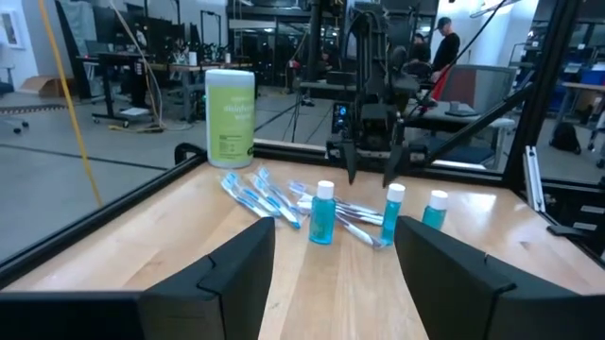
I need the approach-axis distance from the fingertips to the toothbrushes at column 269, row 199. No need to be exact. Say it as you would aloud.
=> Forty centimetres
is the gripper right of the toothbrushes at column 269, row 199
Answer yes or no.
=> Yes
